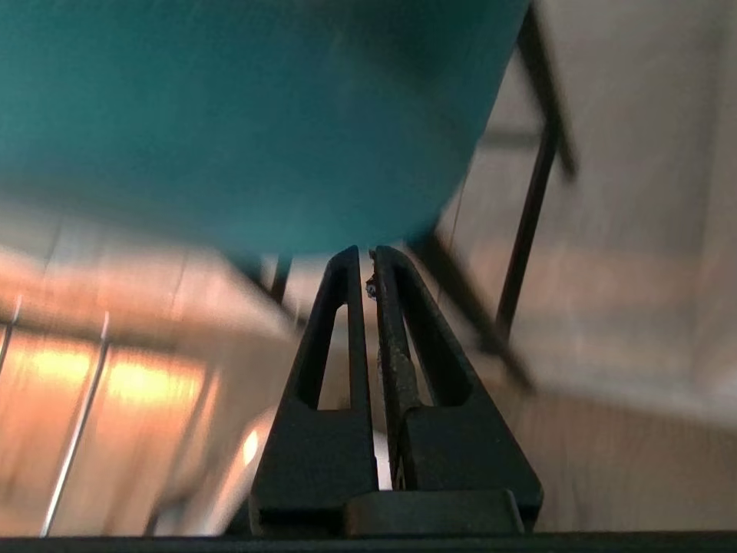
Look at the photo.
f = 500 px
Of pixel 198,302 and pixel 736,479, which lies nearer to the camera?
1) pixel 198,302
2) pixel 736,479
2
Compare the depth of pixel 570,323 and pixel 170,428; which is closer to the camera?
1) pixel 570,323
2) pixel 170,428
1
How far does pixel 198,302 sit from pixel 116,442?
1) 708 millimeters
2) 351 millimeters
2
From the camera's point of view, is pixel 675,81 or pixel 116,442 farther away?
1) pixel 675,81
2) pixel 116,442
2
What's the z-distance of pixel 679,455 from the camera?
1) 1125 millimeters
2) 681 millimeters
3) 3074 millimeters
4) 1860 millimeters
2
